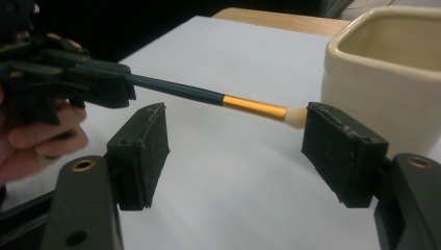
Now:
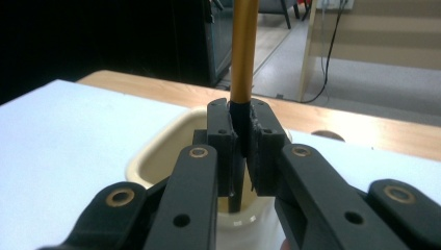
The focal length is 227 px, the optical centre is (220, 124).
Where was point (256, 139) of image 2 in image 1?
on the gripper
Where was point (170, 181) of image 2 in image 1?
on the gripper
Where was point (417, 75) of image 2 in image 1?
out of view
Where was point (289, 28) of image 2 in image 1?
out of view
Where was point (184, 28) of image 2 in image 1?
out of view
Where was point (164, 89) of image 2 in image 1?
[293, 21]
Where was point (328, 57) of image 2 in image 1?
out of view
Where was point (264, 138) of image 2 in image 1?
on the gripper
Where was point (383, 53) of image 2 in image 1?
out of view
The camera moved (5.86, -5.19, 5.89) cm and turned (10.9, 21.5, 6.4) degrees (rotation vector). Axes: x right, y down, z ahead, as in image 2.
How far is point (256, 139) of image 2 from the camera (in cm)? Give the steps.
In image 1: it moves with the camera, so can't triangulate
Estimated depth ≈ 8.4 cm
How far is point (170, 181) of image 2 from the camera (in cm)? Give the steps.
In image 1: it moves with the camera, so can't triangulate
Estimated depth ≈ 6.0 cm
